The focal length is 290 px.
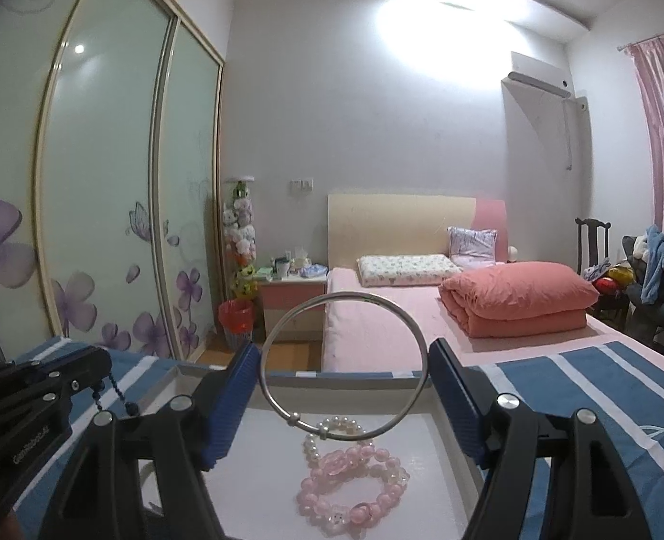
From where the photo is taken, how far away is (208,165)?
1.975 metres

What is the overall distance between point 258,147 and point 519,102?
236.4 centimetres

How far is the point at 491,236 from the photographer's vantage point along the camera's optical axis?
6.740 ft

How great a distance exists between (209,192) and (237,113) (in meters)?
0.698

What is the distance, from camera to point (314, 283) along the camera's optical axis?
1.940 m

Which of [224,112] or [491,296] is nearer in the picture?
[491,296]

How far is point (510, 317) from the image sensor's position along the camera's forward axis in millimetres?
997

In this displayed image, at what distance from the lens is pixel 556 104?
1923 millimetres

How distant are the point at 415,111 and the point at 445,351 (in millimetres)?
2394

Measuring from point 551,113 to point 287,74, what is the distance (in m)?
2.485

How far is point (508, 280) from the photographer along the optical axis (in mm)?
1080

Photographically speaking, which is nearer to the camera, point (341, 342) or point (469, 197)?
point (341, 342)

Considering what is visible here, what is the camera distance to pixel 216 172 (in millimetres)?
2095

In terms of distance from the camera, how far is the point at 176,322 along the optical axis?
154.5 cm

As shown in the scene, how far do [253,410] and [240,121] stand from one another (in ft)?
7.561

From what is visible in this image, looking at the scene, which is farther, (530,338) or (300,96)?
(300,96)

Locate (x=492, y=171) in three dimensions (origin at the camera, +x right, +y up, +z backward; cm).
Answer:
(133.7, 83.2, -209.6)

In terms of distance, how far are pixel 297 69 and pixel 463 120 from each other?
141.9cm

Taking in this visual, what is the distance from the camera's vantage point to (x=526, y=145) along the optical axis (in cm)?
203.6

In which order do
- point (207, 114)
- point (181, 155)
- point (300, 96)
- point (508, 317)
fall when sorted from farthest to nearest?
point (300, 96) > point (207, 114) > point (181, 155) > point (508, 317)

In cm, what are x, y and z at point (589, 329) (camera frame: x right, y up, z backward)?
(119.9, -28.2, -95.4)

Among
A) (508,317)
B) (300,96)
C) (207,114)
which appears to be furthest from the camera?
(300,96)

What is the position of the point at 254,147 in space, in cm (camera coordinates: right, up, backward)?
(-61.3, 95.0, -210.1)
